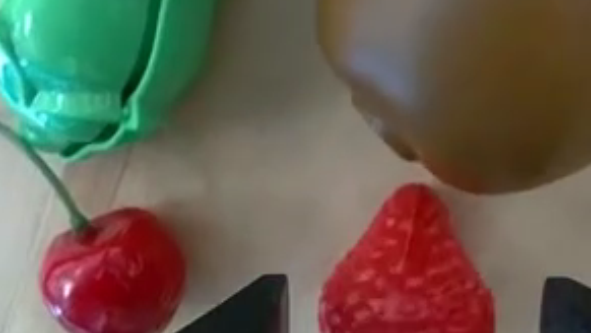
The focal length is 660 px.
Q1. Please determine how far apart the thin green stem at x=70, y=204 and the point at x=510, y=135 are.
A1. 87mm

Q2. From where this photo was taken, how far away is the thin green stem at x=70, y=204?
A2. 132mm

Q3. depth of the point at x=510, y=135
A3. 84mm

